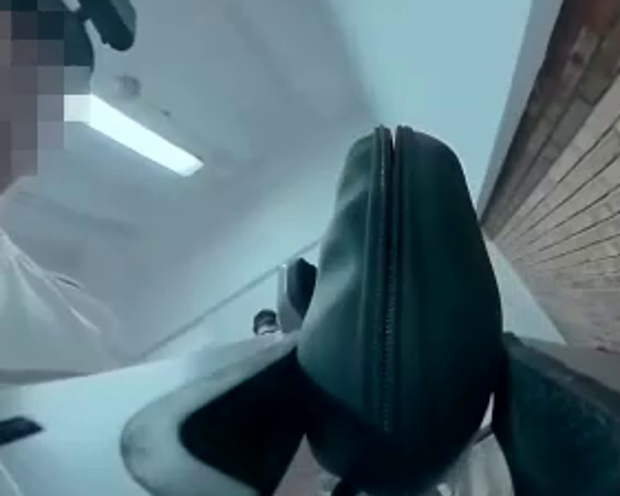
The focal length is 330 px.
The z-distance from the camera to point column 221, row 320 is 330 cm.
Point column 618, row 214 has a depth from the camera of 63 cm.
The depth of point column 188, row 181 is 333 cm.
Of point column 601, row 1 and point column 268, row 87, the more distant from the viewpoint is point column 268, row 87.
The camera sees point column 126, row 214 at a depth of 356 cm.
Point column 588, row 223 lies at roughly 82 cm from the camera.
